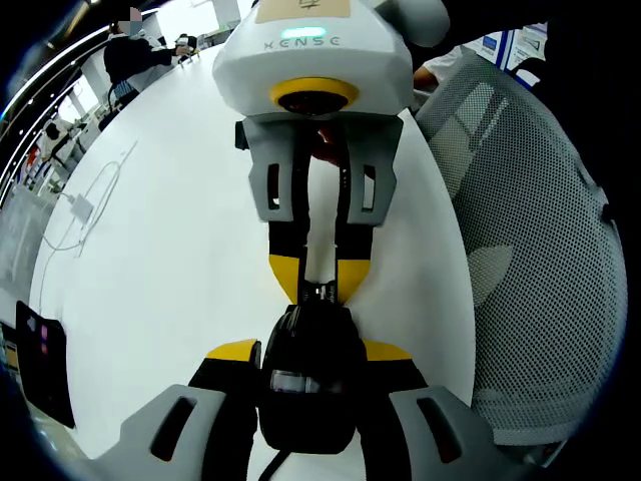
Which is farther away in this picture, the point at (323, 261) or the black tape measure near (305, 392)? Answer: The point at (323, 261)
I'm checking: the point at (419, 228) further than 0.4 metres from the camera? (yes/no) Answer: No
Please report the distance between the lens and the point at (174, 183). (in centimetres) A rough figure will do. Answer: 24 centimetres
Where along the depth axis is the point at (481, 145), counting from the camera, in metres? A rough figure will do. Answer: 0.18 metres
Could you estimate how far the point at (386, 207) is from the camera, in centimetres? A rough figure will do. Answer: 12 centimetres
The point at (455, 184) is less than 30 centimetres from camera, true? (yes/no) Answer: Yes
